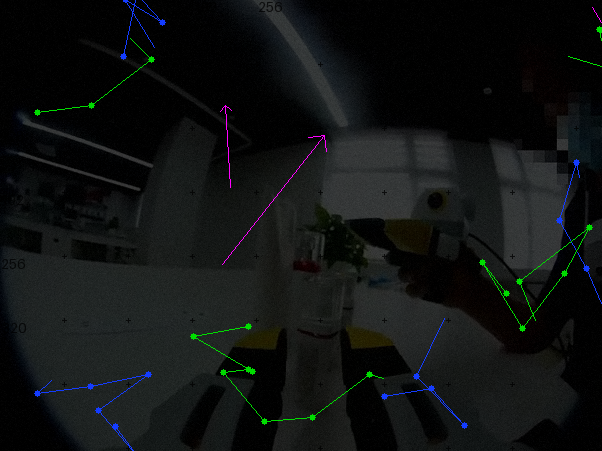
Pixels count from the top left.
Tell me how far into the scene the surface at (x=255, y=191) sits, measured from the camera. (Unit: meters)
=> 3.04 m
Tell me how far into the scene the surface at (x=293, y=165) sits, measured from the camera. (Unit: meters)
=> 2.85 m
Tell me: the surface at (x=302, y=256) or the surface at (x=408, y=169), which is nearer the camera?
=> the surface at (x=302, y=256)
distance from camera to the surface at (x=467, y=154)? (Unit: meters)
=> 1.84 m
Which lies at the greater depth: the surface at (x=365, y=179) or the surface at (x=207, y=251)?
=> the surface at (x=207, y=251)
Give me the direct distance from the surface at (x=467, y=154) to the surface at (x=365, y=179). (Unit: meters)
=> 1.50 m
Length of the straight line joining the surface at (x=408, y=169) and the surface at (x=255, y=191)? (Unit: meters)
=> 2.28 m
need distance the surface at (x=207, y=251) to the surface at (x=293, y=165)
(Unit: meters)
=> 2.14 m
